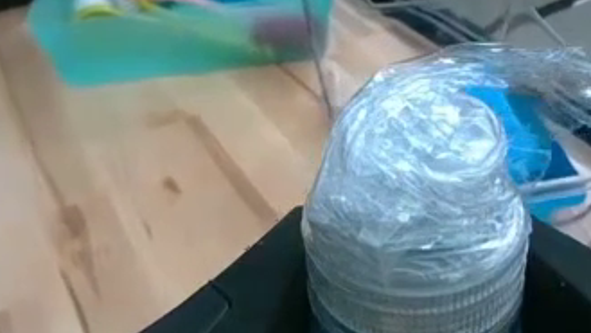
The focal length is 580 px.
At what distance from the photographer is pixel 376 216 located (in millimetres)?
73

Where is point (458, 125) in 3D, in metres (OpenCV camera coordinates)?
(0.024, -0.006, 0.082)

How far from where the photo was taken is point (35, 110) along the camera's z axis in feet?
1.71

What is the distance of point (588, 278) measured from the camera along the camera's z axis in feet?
0.24

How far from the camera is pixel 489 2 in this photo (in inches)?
86.25

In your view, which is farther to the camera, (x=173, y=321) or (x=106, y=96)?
(x=106, y=96)

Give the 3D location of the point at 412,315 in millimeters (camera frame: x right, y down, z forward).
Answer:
(15, 18, 72)

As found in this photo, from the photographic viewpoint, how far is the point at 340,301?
0.255 feet

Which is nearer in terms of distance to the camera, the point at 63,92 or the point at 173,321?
the point at 173,321

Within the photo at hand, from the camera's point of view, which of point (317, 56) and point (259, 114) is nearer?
point (259, 114)

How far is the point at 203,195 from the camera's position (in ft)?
1.39

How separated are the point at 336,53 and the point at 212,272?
263 millimetres

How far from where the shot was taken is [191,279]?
0.37 metres

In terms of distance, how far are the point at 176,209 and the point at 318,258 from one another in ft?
1.13

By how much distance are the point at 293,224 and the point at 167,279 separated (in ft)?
0.95

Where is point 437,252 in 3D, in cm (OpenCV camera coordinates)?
(1.7, 1.0, 7.0)

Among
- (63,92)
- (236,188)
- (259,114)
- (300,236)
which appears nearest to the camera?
(300,236)

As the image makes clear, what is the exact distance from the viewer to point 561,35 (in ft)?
6.64

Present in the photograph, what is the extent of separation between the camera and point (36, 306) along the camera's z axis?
1.201ft

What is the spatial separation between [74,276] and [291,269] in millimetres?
333

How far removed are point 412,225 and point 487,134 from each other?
20 millimetres

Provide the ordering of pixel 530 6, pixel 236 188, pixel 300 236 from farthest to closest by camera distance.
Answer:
pixel 530 6, pixel 236 188, pixel 300 236
